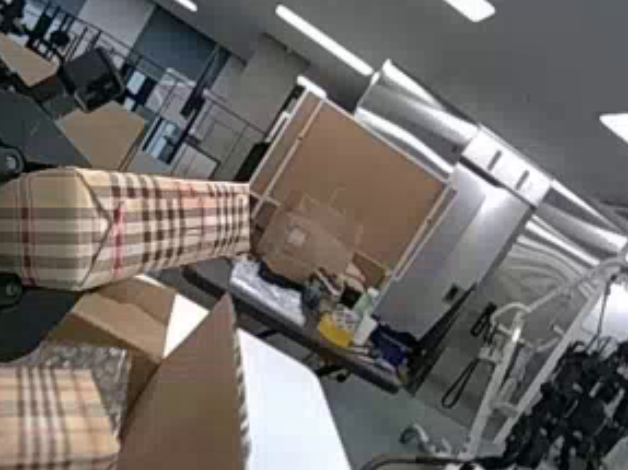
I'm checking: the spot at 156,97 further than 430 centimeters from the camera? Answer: yes
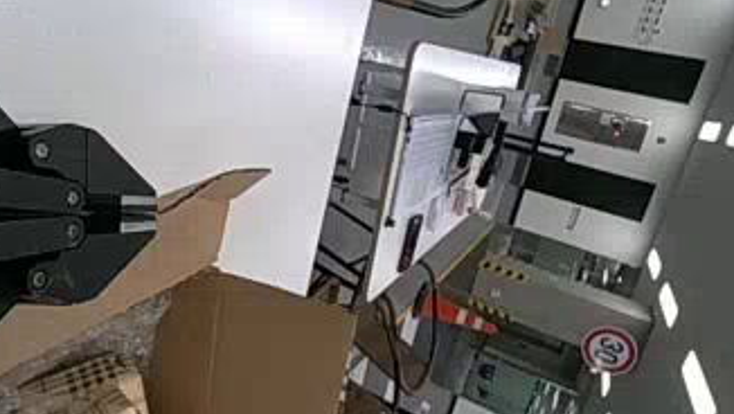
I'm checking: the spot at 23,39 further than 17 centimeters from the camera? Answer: yes
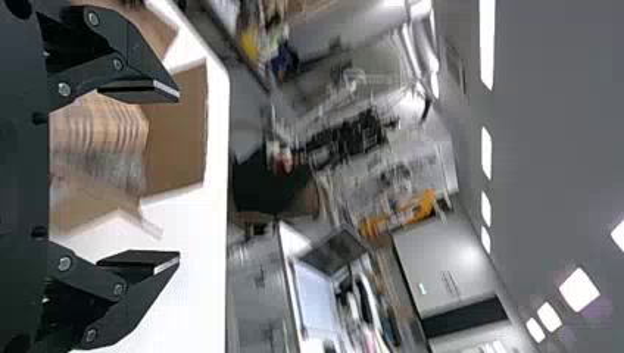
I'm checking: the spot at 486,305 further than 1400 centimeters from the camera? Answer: no
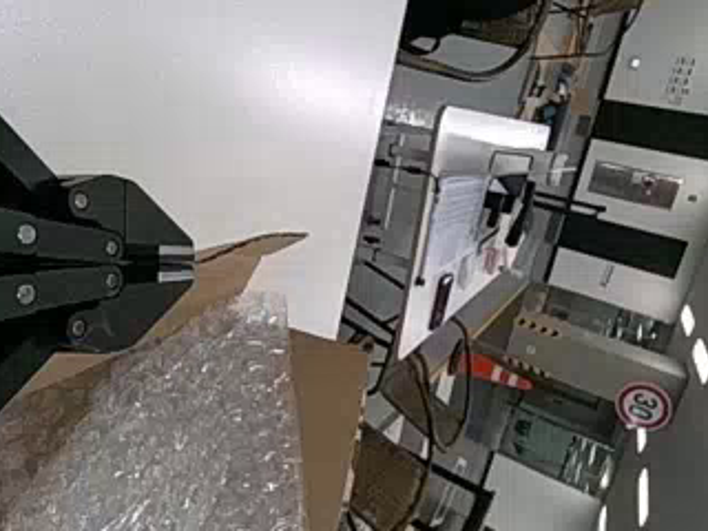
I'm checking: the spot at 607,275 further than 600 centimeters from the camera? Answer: yes
